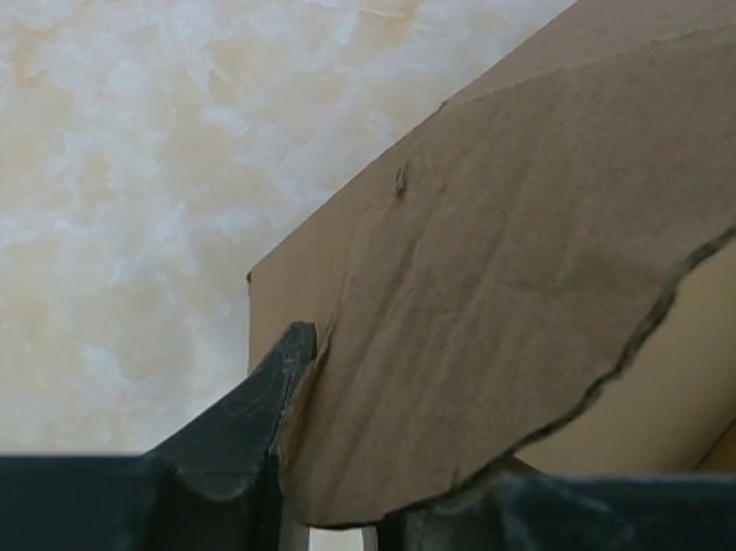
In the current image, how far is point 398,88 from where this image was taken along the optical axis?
1.222 feet

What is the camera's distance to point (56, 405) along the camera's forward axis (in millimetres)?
297

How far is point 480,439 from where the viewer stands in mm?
67

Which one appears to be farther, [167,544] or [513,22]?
[513,22]

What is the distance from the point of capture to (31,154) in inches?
13.14

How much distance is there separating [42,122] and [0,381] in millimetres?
131

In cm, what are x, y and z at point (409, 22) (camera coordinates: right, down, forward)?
(2.3, -14.2, 38.8)

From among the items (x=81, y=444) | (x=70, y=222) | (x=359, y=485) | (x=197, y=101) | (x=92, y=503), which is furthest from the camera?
(x=197, y=101)

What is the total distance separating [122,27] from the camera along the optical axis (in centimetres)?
36.5

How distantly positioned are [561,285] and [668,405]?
29.1 centimetres

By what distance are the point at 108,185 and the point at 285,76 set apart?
0.109 metres

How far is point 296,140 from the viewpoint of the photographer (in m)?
0.354

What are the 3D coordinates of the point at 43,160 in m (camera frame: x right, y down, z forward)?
(-0.160, -0.057, 0.333)

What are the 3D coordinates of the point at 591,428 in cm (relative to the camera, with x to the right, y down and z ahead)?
(9.8, 6.7, 31.4)

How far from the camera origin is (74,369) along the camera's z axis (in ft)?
0.992

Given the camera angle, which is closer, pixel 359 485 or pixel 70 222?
pixel 359 485

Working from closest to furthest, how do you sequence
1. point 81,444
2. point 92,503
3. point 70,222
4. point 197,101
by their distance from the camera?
point 92,503
point 81,444
point 70,222
point 197,101

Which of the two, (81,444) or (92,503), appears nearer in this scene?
(92,503)

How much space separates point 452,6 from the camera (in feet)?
1.299

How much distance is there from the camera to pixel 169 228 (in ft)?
1.083

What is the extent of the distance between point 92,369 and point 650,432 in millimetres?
249

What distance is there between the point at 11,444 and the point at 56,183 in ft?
0.405
